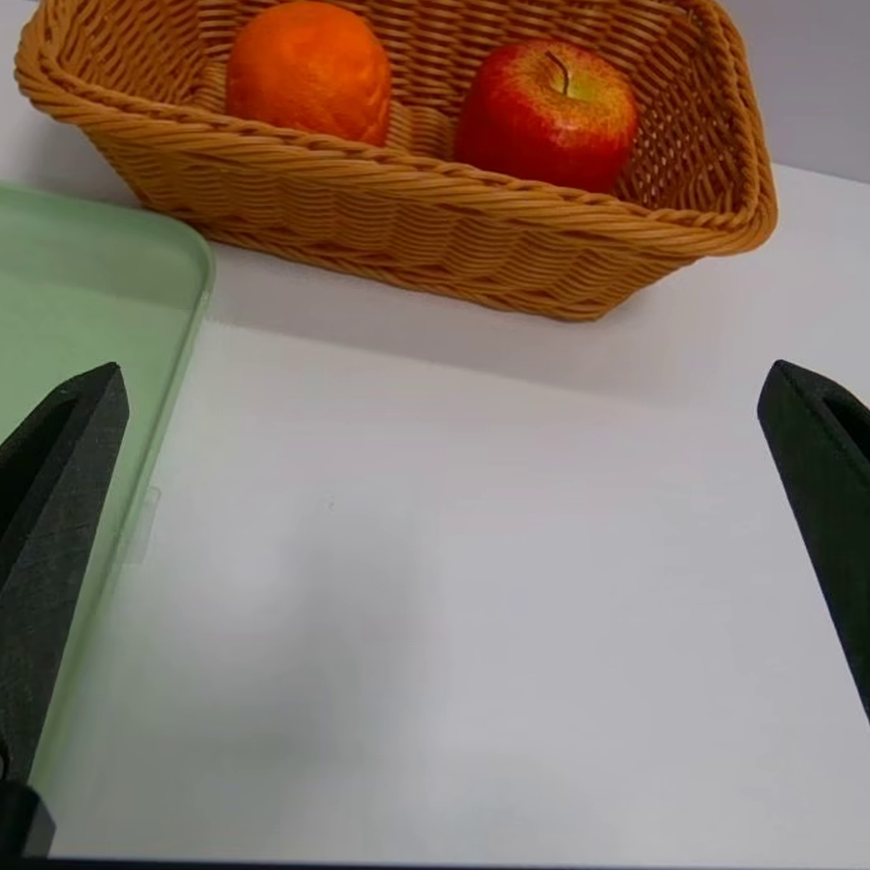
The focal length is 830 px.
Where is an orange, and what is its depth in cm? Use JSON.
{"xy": [307, 69], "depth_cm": 33.5}
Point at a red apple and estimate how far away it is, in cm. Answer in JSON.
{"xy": [546, 117], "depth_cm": 34.1}
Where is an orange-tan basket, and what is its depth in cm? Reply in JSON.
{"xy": [421, 223], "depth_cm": 32.7}
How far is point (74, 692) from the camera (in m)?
0.259
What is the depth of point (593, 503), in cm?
33.0
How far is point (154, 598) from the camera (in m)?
0.281
